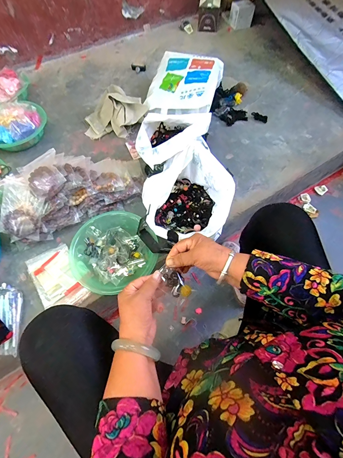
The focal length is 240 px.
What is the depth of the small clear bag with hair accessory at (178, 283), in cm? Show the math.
Opposite edges: (162, 266), (186, 297)
True size ≈ 7.1 cm
Size in the image = √((186 − 162)² + (297 − 266)²) = 39 px
Depth = focal length × true size ÷ size in the image = 240 × 7.1 ÷ 39 = 43.7 cm
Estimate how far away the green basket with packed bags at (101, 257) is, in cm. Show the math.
Opposite edges: (71, 272), (140, 239)
True size ≈ 21.6 cm
Size in the image = √((140 − 71)² + (272 − 239)²) = 76 px
Depth = focal length × true size ÷ size in the image = 240 × 21.6 ÷ 76 = 68.2 cm
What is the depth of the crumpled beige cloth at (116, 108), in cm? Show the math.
Opposite edges: (124, 91), (90, 138)
True size ≈ 22.5 cm
Size in the image = √((124 − 90)² + (138 − 91)²) = 58 px
Depth = focal length × true size ÷ size in the image = 240 × 22.5 ÷ 58 = 93.1 cm
